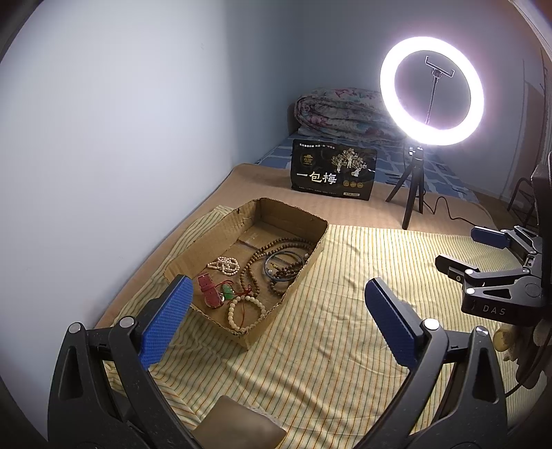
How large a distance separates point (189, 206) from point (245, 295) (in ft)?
1.046

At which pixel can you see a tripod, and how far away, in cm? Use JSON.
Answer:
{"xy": [431, 90], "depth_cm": 31.2}

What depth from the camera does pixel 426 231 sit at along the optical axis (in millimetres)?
448

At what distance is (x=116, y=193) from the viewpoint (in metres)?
0.311

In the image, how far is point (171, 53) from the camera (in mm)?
323

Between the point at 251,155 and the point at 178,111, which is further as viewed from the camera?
the point at 251,155

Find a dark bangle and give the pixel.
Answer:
[283,266]

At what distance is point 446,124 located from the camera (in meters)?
0.331

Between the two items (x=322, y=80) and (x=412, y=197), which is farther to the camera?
(x=322, y=80)

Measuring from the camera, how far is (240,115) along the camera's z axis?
0.675m

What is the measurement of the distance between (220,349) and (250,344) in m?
0.045

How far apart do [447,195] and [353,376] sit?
75.3 cm

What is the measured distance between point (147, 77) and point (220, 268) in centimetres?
40.8

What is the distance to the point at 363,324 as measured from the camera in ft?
0.899

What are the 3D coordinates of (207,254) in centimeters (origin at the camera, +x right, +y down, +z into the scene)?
(-12.5, 6.5, 36.7)

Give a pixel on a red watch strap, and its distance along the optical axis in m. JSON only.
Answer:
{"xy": [208, 285], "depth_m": 0.271}

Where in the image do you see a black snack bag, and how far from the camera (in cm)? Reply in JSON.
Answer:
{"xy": [331, 171], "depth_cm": 55.9}

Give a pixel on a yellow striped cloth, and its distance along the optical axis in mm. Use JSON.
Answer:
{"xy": [328, 328], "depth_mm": 276}

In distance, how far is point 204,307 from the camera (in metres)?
0.300

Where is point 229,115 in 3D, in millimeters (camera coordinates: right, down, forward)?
(-152, -330, 618)

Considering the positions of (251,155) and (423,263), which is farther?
(251,155)

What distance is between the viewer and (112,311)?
275mm

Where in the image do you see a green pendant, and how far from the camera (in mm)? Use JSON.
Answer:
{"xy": [227, 292], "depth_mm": 321}
